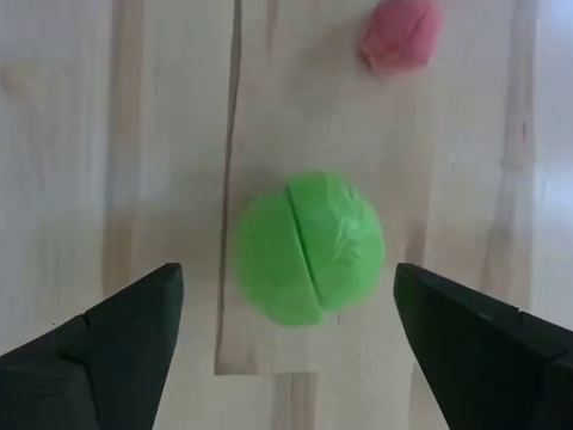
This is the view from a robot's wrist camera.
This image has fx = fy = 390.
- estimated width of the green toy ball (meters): 0.05
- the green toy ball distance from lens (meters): 0.12
